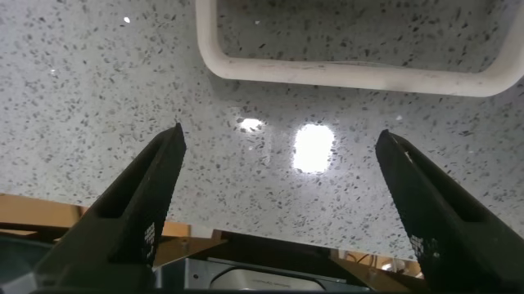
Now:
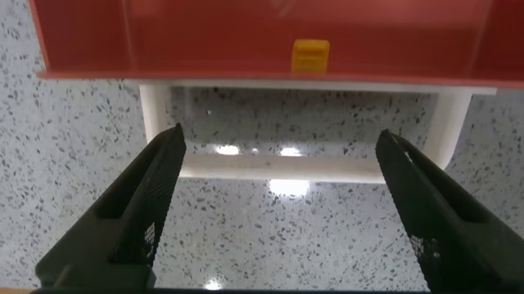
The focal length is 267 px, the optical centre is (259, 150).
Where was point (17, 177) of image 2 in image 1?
[65, 91]
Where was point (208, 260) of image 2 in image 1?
[243, 186]
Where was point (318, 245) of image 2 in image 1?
[358, 177]
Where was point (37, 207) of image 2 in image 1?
[82, 122]
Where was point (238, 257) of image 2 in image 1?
[274, 185]
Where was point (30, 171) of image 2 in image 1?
[76, 83]
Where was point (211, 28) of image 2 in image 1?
out of view
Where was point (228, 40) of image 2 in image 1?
out of view
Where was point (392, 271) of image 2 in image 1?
hidden
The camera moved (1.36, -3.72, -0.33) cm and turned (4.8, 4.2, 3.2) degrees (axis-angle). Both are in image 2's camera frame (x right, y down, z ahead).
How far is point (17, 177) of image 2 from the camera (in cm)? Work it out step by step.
Same point in image 1: (65, 91)
Lens distortion: small
With the camera's turn undone = (65, 91) rotated by (-4.8, -4.2, -3.2) degrees = (34, 123)
Shift in y = 123 - 177 = -54 px
Pixels from centre = 123 - 150 = -27 px
Depth = (focal length * move down - pixels from centre * move ahead) / shift = (267 * (-3.72) - (-27) * (-0.33)) / (-54) = (-993.24 - 8.91) / (-54) = -1002.15 / (-54) = 18.6 cm
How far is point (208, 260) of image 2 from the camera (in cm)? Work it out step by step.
Same point in image 1: (243, 186)
Lens distortion: small
With the camera's turn undone = (243, 186) rotated by (-4.8, -4.2, -3.2) degrees = (226, 211)
Shift in y = 211 - 260 = -49 px
Pixels from centre = 211 - 150 = 61 px
Depth = (focal length * move down - pixels from centre * move ahead) / shift = (267 * (-3.72) - 61 * (-0.33)) / (-49) = (-993.24 - (-20.13)) / (-49) = -973.11 / (-49) = 19.9 cm
